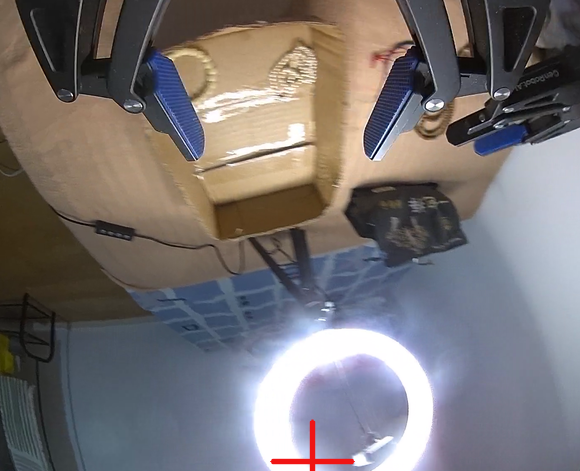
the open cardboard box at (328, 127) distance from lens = 27.0 cm
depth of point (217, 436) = 113.4 cm
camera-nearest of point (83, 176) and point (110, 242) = Point (83, 176)
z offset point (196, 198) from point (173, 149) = 6.0 cm
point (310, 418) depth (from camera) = 26.2 cm
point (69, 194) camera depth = 26.1 cm
